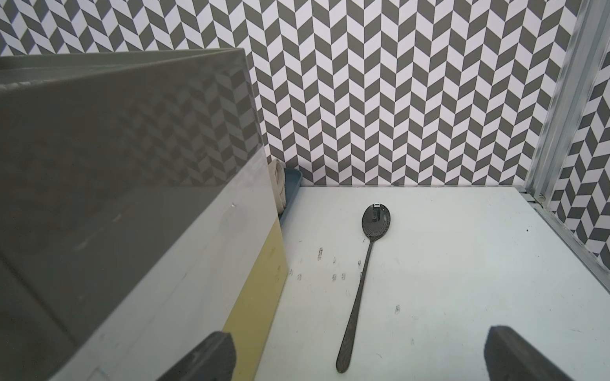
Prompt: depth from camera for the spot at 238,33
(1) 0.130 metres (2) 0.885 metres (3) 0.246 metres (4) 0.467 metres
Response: 4

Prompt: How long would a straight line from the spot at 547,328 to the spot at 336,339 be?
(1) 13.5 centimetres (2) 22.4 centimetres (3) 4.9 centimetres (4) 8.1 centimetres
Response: 2

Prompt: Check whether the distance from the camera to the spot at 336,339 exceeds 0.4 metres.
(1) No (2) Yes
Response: 1

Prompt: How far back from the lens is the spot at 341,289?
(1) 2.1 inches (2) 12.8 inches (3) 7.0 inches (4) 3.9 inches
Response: 2

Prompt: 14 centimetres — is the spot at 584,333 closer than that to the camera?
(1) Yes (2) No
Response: 2

